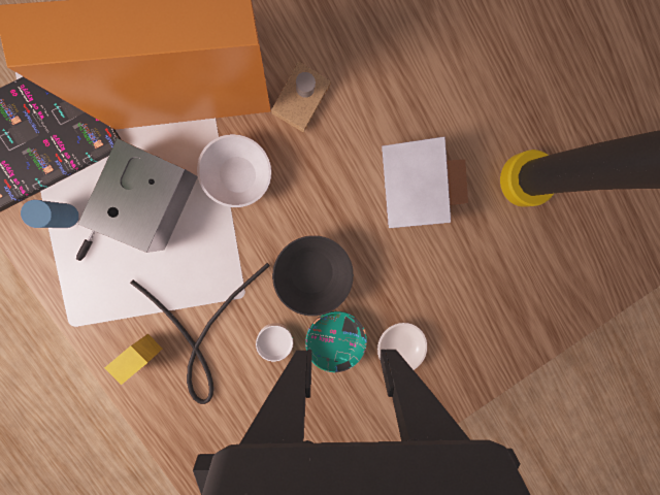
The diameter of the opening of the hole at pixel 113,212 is 1.3 cm.
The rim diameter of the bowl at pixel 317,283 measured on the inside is 11.1 cm.
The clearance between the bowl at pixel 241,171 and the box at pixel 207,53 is 3.5 cm.
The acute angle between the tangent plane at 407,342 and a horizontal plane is 2°.
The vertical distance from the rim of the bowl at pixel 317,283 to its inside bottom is 3.9 cm.
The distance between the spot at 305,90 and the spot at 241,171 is 14.6 cm.
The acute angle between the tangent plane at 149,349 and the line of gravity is 0°.
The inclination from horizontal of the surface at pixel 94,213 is 0°.
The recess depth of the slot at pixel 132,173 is 0.3 cm.
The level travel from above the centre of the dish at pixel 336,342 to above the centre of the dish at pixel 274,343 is 9.3 cm.
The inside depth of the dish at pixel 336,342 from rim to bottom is 2.2 cm.
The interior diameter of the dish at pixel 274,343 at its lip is 5.2 cm.
